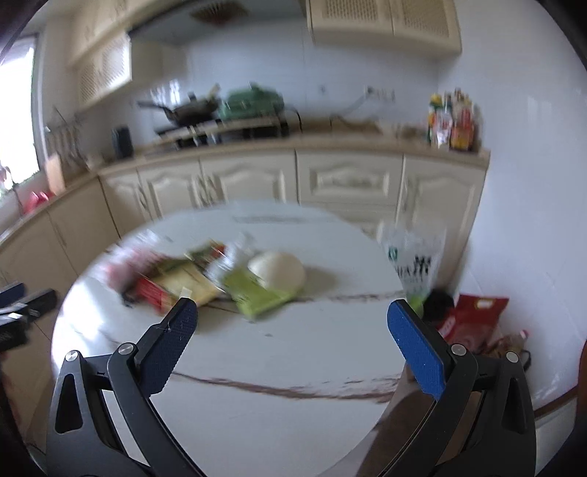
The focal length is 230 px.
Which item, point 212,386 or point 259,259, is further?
point 259,259

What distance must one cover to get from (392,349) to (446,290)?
42.77 inches

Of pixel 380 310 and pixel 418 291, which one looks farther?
pixel 418 291

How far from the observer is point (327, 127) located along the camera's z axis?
114.9cm

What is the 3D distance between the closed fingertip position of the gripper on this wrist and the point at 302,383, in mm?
109

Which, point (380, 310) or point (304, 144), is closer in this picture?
point (380, 310)

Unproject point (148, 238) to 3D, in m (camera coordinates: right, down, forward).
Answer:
(-0.301, 0.007, 0.413)

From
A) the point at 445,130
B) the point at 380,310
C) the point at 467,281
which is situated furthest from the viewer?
the point at 467,281

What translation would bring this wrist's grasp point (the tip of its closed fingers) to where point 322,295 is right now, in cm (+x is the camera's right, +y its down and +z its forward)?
(3.8, 3.7, 14.1)

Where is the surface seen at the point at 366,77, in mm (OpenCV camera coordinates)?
(428, -895, 1009)

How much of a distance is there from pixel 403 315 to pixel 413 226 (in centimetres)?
88.3

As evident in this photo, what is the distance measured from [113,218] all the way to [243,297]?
1.382 meters

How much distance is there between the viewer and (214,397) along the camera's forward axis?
16.2 cm

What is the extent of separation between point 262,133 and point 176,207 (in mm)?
537

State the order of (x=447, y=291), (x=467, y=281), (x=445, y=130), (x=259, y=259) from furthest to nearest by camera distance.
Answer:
(x=447, y=291) → (x=467, y=281) → (x=445, y=130) → (x=259, y=259)

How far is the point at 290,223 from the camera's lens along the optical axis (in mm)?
426

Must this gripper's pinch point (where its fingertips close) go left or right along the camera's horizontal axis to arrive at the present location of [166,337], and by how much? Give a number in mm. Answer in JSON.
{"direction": "left", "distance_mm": 51}

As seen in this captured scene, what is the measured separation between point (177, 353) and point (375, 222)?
892mm

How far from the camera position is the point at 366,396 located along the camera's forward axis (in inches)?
6.16

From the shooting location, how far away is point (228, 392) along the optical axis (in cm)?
16.8

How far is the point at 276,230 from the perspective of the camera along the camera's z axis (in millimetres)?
408

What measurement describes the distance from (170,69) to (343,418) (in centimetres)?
183.4

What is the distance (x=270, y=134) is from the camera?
94.1cm

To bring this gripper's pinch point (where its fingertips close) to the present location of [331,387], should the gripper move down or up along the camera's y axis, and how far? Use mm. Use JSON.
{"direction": "down", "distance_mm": 100}

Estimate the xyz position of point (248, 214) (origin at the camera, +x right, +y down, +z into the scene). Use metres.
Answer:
(-0.089, -0.045, 0.470)

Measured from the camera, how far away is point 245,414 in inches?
5.87

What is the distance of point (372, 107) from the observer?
3.590 ft
